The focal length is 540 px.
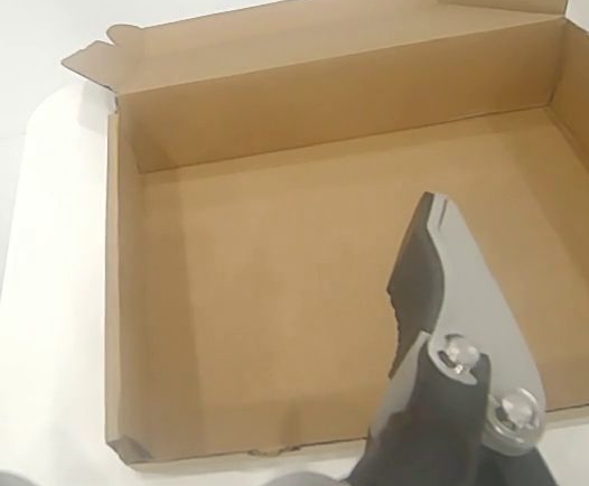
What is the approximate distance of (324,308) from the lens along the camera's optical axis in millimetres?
341

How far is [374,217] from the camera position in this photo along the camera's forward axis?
1.235 feet

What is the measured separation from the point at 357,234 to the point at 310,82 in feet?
0.356

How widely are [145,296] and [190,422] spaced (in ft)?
0.264

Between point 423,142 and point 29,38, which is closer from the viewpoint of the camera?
point 423,142

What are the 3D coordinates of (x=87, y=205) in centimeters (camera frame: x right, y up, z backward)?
(-15.2, 2.6, -38.2)

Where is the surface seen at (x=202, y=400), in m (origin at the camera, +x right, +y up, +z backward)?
(-0.052, -0.089, -0.310)

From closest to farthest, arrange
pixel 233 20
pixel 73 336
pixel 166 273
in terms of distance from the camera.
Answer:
pixel 73 336
pixel 166 273
pixel 233 20

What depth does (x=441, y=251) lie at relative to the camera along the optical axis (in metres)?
0.111

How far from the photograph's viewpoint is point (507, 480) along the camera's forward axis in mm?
88

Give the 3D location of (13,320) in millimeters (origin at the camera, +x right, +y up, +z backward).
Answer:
(-182, -54, -330)

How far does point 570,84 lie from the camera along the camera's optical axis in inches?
15.63

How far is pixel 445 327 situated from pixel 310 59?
0.305 meters

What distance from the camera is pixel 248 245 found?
0.364 m

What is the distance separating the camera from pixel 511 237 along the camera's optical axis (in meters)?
0.368

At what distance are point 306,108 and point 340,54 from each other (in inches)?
1.72

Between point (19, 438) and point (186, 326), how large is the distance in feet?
0.382

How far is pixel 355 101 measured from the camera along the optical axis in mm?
393

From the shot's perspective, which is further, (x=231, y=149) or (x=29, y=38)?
(x=29, y=38)

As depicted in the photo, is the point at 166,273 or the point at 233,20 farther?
the point at 233,20

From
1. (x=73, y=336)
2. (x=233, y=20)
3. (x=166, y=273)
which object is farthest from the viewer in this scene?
(x=233, y=20)

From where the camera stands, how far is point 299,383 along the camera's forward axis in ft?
1.041

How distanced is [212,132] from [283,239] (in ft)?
0.306
